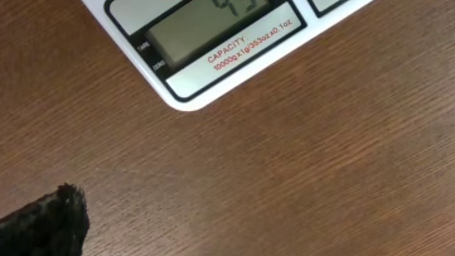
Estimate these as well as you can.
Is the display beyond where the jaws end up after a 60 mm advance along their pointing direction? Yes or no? Yes.
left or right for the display left
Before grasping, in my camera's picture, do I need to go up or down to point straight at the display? up
